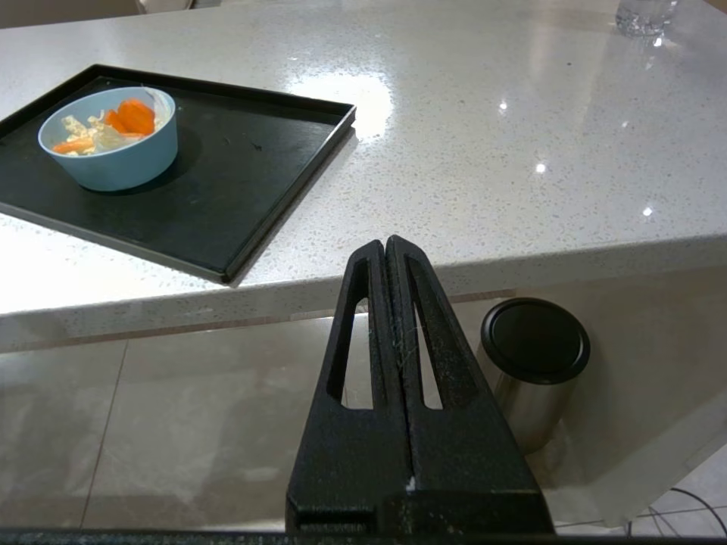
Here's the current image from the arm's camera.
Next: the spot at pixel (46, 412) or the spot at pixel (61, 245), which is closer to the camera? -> spot at pixel (61, 245)
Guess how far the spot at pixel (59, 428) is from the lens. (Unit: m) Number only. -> 1.142
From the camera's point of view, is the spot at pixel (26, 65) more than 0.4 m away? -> Yes.
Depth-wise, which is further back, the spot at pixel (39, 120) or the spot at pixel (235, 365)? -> spot at pixel (235, 365)
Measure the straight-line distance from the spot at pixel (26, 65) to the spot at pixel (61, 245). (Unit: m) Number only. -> 0.328
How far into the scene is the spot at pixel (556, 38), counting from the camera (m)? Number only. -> 0.568
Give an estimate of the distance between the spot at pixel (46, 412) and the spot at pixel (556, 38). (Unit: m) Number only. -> 1.329
